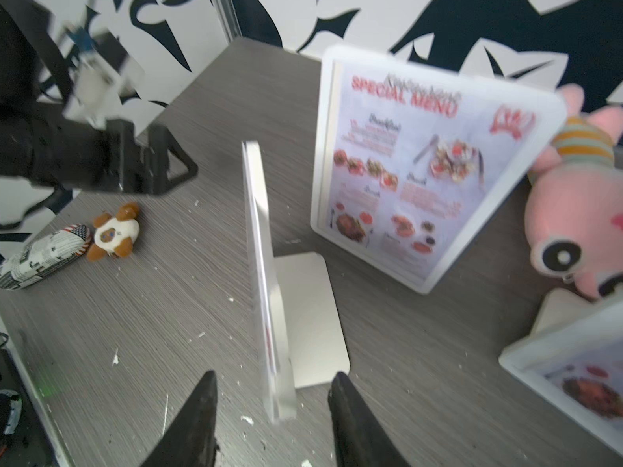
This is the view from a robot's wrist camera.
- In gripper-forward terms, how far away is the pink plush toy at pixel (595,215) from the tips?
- Roughly 16.9 centimeters.
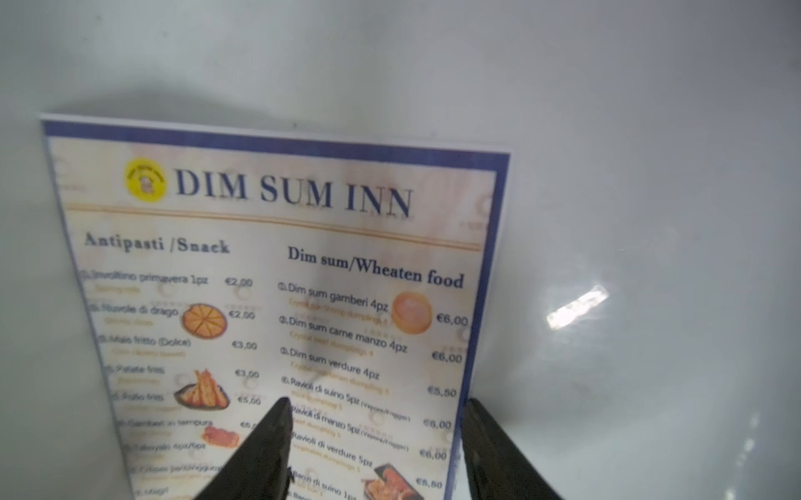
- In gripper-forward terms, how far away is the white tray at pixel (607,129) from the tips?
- Roughly 0.9 centimeters.
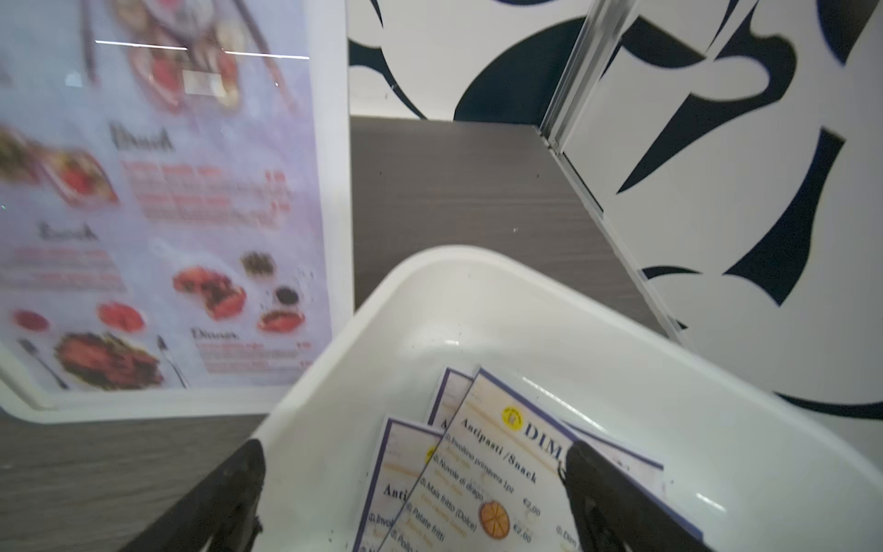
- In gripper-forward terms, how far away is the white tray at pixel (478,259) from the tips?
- Roughly 8.8 centimeters.
